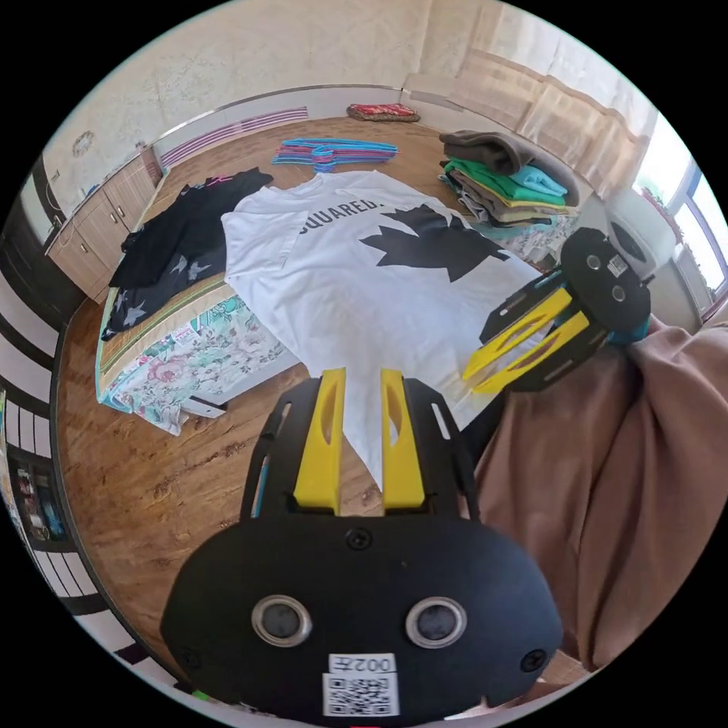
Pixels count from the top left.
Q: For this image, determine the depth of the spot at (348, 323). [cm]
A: Roughly 33.6 centimeters from the viewpoint.
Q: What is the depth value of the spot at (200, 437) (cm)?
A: About 86.4 centimeters.
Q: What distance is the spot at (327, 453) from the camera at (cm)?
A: About 7.4 centimeters.
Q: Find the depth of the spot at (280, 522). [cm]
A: It's 4.7 centimeters away.
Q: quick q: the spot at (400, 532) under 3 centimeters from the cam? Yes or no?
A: no
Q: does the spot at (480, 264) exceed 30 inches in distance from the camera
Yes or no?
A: no
